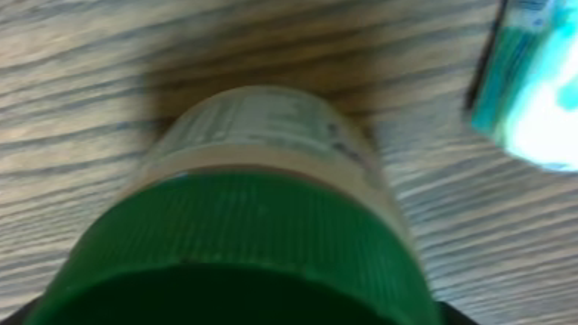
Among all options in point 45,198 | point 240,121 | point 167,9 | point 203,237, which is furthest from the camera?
point 45,198

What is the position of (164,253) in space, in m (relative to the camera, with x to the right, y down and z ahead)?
(-0.016, 0.012, 0.061)

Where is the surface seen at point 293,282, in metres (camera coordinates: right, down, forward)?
(0.000, 0.015, 0.060)

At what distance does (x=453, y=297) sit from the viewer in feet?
0.512

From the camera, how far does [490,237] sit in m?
0.148

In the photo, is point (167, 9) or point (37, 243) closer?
point (167, 9)

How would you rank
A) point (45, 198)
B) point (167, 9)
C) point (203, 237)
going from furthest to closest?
point (45, 198), point (167, 9), point (203, 237)

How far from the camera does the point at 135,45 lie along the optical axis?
0.127 metres

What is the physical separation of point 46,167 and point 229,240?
0.336 ft

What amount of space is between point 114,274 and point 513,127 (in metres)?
0.090

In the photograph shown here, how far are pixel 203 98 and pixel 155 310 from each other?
0.268 ft

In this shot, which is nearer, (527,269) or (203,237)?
(203,237)

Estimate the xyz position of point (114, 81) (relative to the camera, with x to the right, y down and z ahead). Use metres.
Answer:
(-0.049, -0.023, 0.131)

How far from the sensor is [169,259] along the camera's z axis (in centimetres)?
6.0

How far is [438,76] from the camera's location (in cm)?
13.0

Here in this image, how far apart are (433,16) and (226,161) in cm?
7.4

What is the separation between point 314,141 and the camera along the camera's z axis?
98mm

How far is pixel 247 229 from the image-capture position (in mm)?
65

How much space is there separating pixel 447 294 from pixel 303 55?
0.289 ft

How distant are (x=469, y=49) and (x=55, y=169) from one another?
12.3cm

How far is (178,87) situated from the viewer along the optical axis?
0.131m

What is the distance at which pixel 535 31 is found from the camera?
106 mm

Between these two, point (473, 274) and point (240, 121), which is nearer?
point (240, 121)
